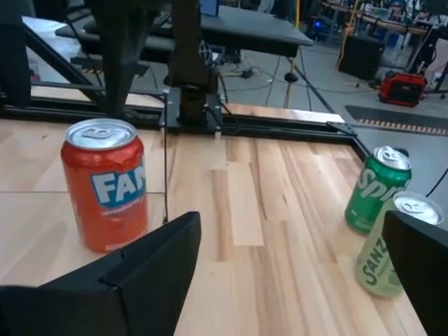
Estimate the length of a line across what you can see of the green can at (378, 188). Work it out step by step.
Actual span: about 12.9 cm
Opposite edges: (356, 230), (398, 152)
Apparent span = sqrt((398 - 356)^2 + (230 - 152)^2) = 89 px
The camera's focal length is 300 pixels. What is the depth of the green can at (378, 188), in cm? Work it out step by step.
Distance from the camera = focal length * actual span / apparent span = 300 * 12.9 / 89 = 43.5 cm
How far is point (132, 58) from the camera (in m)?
0.192
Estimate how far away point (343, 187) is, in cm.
55.9
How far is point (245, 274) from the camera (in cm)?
36.3
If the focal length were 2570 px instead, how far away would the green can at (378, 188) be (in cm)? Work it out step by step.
Distance from the camera = focal length * actual span / apparent span = 2570 * 12.9 / 89 = 372.5 cm
